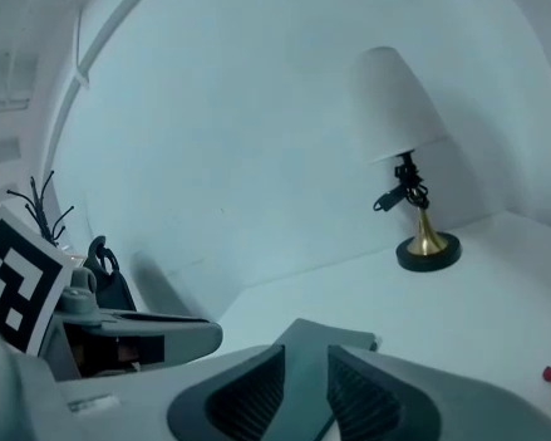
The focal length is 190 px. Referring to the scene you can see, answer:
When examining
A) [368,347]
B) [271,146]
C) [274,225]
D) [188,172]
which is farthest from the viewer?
[188,172]

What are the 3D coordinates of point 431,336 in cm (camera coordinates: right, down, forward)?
(18.5, 13.5, 15.5)

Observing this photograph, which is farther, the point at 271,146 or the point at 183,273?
the point at 183,273

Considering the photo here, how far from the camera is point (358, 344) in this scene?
19.9 centimetres

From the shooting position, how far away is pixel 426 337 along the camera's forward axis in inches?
6.23

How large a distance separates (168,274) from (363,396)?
0.88 meters

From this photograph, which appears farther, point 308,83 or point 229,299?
point 229,299

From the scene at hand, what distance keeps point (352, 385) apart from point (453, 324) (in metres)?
0.21

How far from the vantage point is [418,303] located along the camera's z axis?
0.708ft

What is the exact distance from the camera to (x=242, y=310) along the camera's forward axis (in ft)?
1.52

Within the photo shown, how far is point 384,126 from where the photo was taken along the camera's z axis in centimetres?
24.9

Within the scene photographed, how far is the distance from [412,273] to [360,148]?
0.25 meters

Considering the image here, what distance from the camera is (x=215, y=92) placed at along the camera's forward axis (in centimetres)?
51.5

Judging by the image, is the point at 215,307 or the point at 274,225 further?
the point at 215,307

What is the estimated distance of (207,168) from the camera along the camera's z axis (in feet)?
1.89

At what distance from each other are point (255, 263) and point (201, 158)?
0.36 m

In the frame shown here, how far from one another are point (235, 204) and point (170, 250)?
1.250ft

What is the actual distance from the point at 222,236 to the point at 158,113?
1.636 feet

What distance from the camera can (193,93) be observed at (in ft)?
1.77

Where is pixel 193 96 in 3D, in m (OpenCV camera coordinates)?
(-0.259, -0.389, 0.542)

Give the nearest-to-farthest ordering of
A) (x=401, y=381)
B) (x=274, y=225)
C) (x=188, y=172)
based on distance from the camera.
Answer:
(x=401, y=381)
(x=274, y=225)
(x=188, y=172)

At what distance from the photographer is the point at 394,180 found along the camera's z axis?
1.294ft

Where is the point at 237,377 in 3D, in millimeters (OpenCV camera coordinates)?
(-17, 61, 61)
